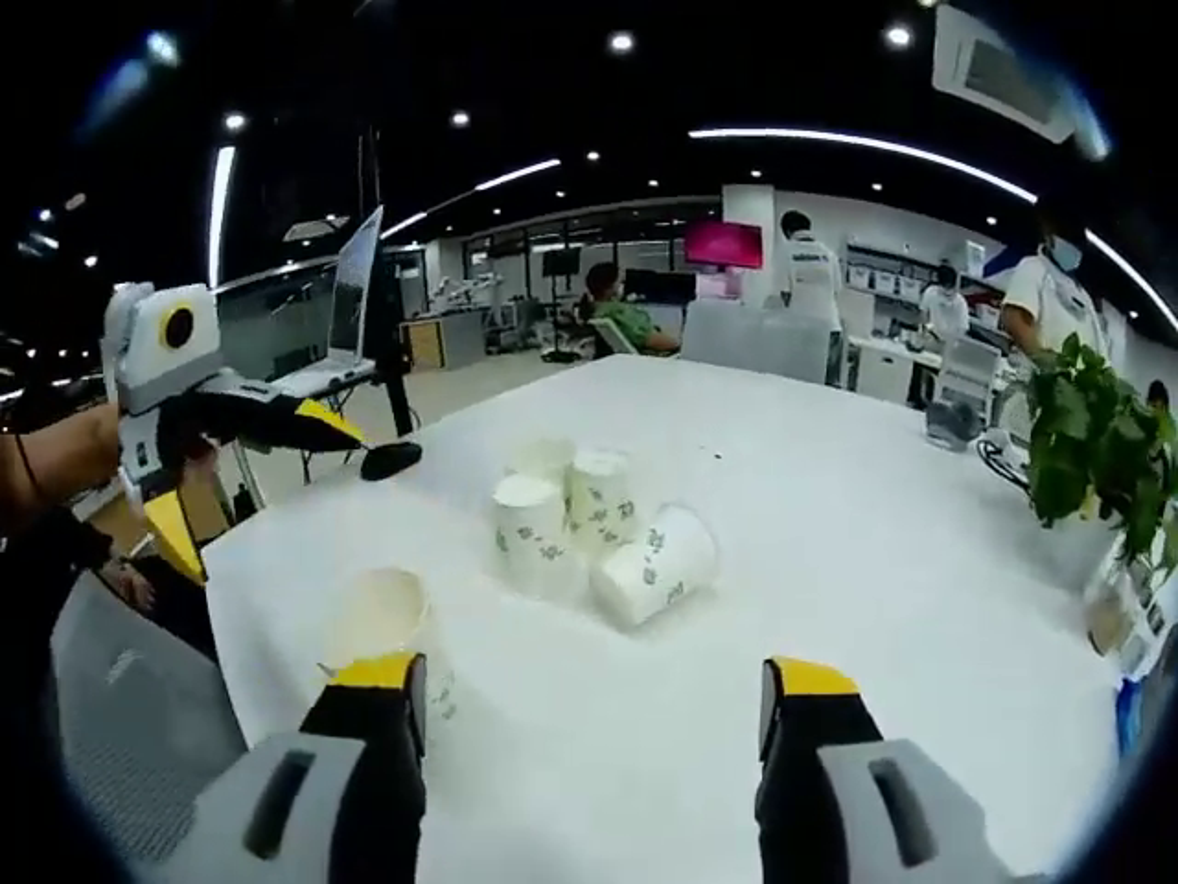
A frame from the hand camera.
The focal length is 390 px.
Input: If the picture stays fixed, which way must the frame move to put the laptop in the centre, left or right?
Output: left
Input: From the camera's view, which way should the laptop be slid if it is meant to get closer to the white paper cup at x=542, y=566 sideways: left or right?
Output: right
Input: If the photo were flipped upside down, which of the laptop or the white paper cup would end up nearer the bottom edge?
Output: the laptop
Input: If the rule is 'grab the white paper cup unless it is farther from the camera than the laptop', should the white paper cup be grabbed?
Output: yes
